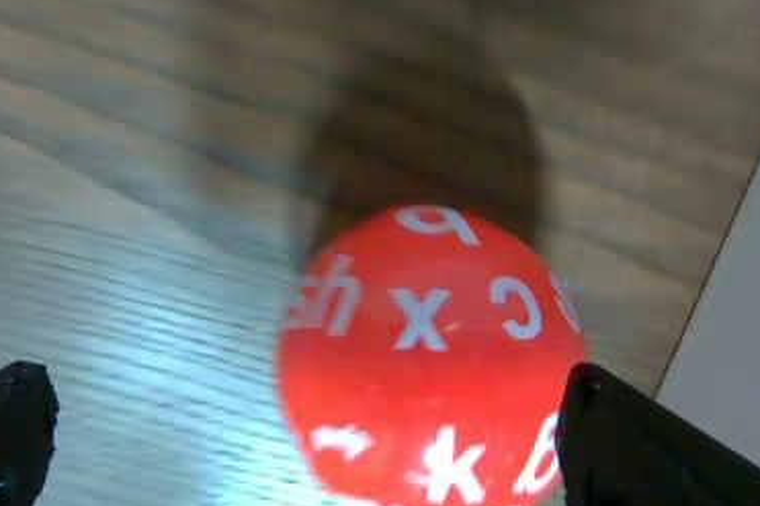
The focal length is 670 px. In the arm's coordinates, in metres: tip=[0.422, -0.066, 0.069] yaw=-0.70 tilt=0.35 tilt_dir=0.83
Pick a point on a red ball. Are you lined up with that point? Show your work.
Red ball: at (433, 345)
Where the gripper would land: (288, 324)
Gap right in the image: about 0.024 m
Gap up in the image: about 0.002 m
Image right, in the arm's axes = (cos(yaw), sin(yaw)) = (cos(-0.70), sin(-0.70)) = (0.765, -0.644)
Image up, in the arm's axes = (-sin(yaw), cos(yaw)) = (0.644, 0.765)
Move = gap right * image right + gap up * image up = 0.024 * (0.765, -0.644) + 0.002 * (0.644, 0.765) = (0.020, -0.014) m
Goal = tip + move = (0.422, -0.066) + (0.020, -0.014) = (0.442, -0.080) m
Distance to move = sqrt(0.020^2 + (-0.014)^2) = 0.024 m
Lined up (within 0.02 m)? 0.024 >= 0.02, so no
